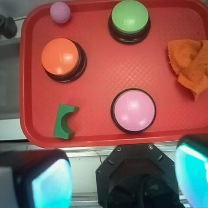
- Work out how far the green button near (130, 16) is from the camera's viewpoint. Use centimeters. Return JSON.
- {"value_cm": 26.3}
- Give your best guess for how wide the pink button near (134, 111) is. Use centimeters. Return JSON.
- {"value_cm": 8.2}
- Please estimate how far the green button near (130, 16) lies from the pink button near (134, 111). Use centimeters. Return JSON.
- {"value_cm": 17.8}
